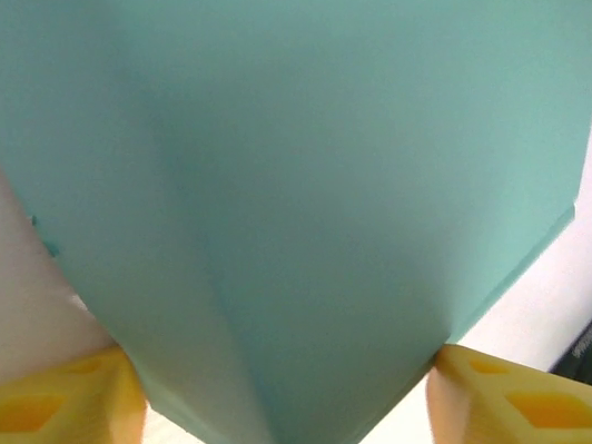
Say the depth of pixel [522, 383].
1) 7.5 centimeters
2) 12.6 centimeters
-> 1)
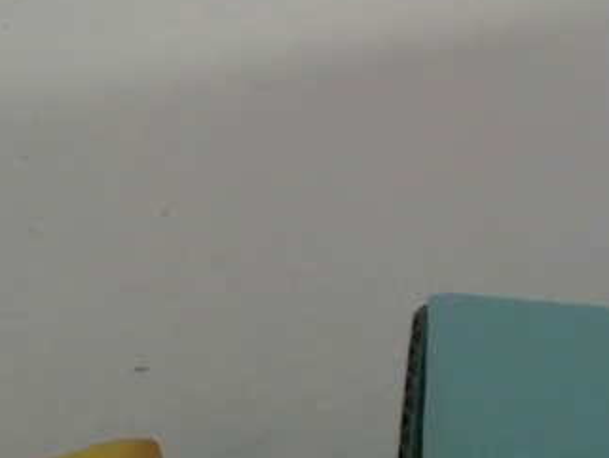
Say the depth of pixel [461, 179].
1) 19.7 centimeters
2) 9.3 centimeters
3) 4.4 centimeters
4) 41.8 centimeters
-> 1)
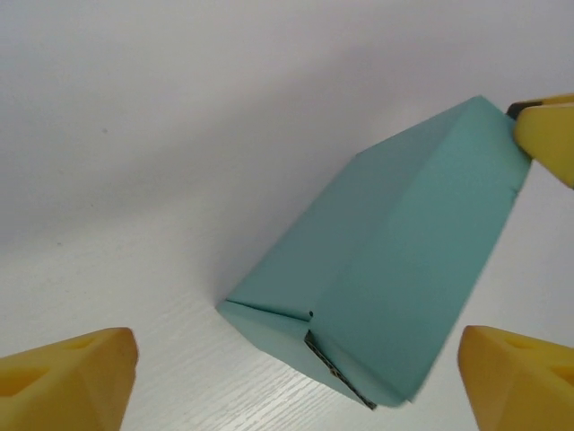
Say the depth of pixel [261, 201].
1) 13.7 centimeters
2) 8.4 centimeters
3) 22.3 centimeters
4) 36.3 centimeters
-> 3)
